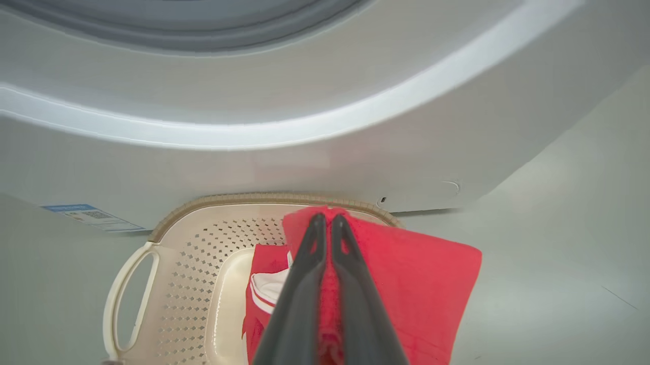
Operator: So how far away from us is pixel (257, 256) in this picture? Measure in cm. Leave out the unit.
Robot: 34.5
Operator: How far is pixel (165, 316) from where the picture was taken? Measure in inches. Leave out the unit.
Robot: 10.5
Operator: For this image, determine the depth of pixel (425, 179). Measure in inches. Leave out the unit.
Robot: 12.0
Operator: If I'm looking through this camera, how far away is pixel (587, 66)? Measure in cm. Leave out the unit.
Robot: 14.2
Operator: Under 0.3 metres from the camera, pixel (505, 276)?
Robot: no
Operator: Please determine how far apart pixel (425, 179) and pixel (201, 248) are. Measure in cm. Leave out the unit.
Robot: 29.3
